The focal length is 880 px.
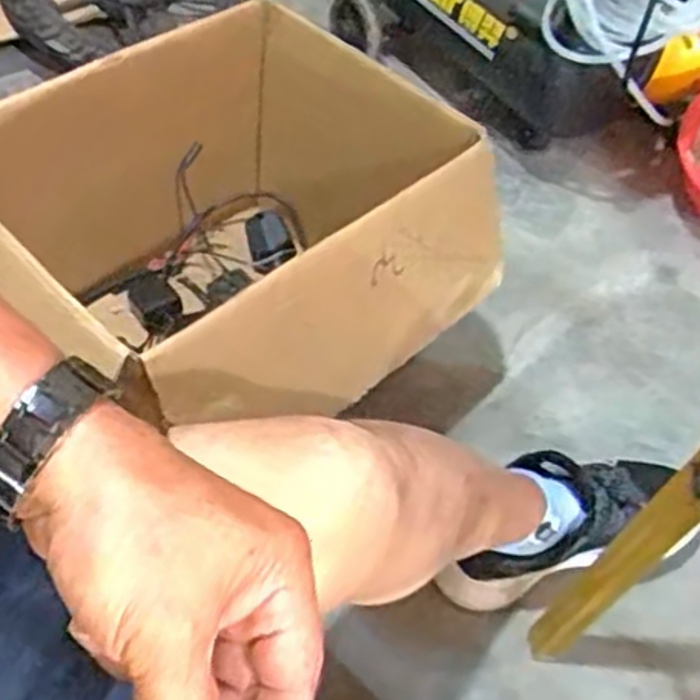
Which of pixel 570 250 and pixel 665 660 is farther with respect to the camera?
pixel 570 250

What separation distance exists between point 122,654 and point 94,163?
1035mm

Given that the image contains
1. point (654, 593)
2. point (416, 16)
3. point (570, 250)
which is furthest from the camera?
point (416, 16)

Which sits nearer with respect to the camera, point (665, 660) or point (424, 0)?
point (665, 660)

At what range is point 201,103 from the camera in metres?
1.055

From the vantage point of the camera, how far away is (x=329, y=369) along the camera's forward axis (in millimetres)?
824

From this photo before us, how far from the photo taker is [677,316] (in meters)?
1.107

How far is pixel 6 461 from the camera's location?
10.87 inches

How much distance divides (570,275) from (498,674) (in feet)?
1.668

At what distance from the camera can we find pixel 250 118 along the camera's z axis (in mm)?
1016

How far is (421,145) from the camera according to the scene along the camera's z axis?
841 mm

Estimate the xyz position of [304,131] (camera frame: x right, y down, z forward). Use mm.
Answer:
(-50, -243, 962)

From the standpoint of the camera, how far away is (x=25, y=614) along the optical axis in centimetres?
38.1

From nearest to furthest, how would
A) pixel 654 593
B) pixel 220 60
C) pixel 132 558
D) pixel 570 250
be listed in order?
1. pixel 132 558
2. pixel 654 593
3. pixel 220 60
4. pixel 570 250

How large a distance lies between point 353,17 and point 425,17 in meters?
0.181

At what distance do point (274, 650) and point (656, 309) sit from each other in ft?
3.007

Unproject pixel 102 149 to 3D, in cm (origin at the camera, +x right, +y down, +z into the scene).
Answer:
(-34.2, -27.6, 118.0)

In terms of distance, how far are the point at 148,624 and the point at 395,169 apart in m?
0.675

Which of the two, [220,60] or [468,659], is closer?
[468,659]

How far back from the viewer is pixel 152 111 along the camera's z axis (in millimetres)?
1108

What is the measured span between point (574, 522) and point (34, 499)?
0.583m

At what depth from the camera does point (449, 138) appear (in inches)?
31.99

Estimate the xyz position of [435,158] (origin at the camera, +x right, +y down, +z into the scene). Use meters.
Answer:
(0.081, -0.183, 0.837)
